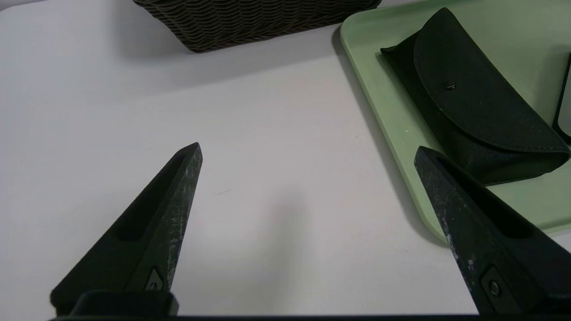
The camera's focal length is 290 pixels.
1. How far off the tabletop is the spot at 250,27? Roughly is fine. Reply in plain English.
It's 1 inch up.
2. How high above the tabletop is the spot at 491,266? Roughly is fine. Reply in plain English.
It's 6 inches up.
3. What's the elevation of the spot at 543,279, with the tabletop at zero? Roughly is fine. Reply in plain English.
Its height is 6 inches.
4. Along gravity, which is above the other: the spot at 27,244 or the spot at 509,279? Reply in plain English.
The spot at 509,279 is higher.
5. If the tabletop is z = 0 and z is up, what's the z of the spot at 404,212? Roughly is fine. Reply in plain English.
It's 0 inches up.
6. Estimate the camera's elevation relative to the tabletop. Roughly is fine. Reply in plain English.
The camera is at 9 inches.
